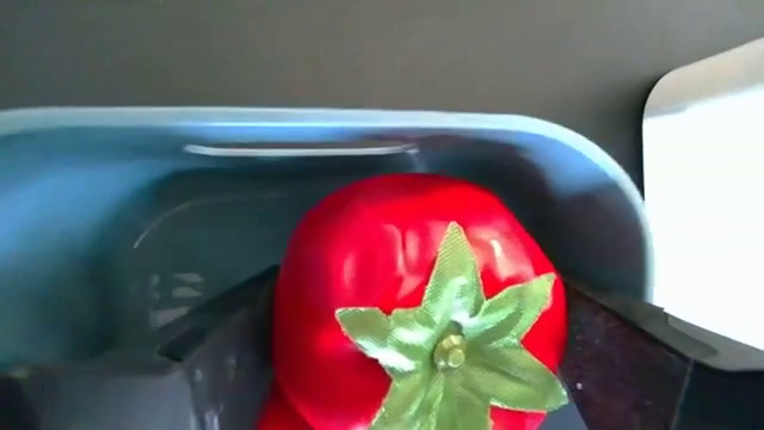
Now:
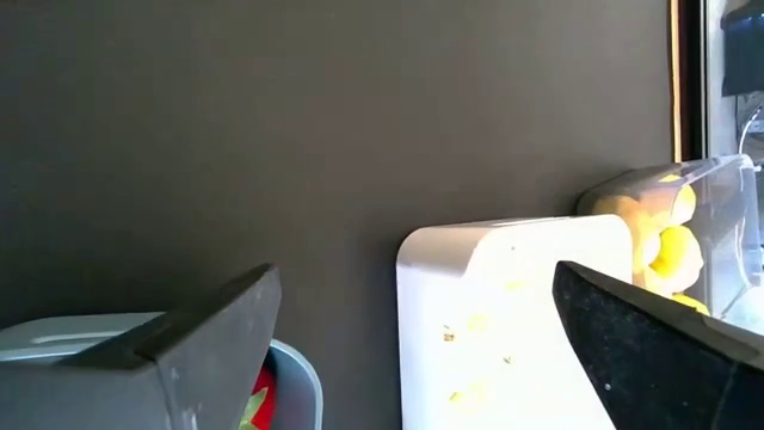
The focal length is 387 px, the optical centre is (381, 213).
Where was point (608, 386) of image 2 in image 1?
on the gripper
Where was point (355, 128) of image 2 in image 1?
out of view
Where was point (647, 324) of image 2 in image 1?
on the gripper
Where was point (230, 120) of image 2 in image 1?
out of view
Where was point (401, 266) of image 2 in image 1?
[664, 115]
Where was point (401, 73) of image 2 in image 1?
out of view
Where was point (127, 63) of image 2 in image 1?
out of view
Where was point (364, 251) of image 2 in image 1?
[600, 98]
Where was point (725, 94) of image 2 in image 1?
out of view
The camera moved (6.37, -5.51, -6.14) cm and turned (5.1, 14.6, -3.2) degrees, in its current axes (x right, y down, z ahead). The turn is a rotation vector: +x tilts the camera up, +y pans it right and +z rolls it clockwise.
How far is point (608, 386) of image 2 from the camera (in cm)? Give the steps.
Match in image 1: it moves with the camera, so can't triangulate
Estimated depth ≈ 8.4 cm
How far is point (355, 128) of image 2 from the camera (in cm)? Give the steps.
Match in image 1: out of view, so can't triangulate
Estimated depth ≈ 24.6 cm
